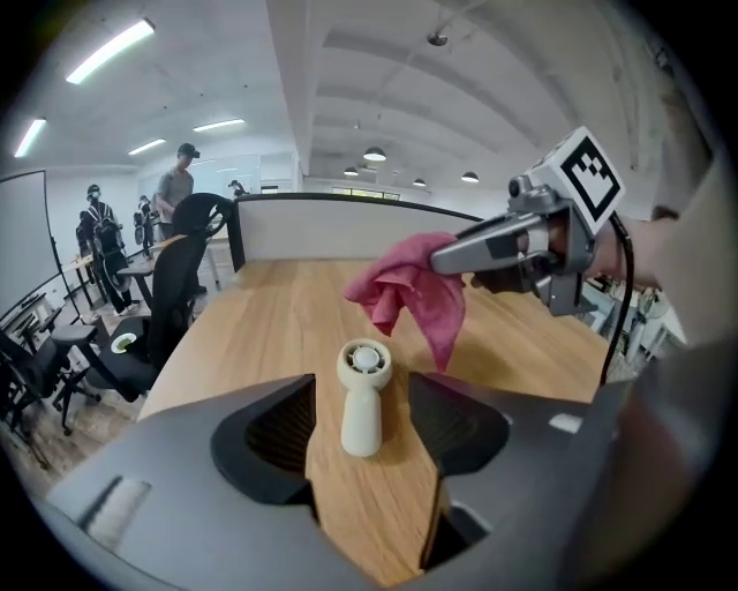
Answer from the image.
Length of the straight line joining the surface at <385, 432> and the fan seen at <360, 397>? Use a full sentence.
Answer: The surface at <385, 432> and the fan seen at <360, 397> are 5.2 centimetres apart.
